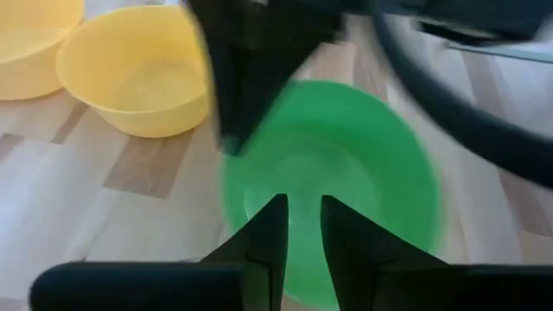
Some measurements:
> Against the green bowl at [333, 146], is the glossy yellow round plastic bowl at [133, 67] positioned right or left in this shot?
left
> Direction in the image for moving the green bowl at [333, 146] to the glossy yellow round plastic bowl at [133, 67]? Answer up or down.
up
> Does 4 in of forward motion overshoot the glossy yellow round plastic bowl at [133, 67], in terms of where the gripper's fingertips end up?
no
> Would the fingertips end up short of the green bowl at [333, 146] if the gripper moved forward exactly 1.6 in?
yes
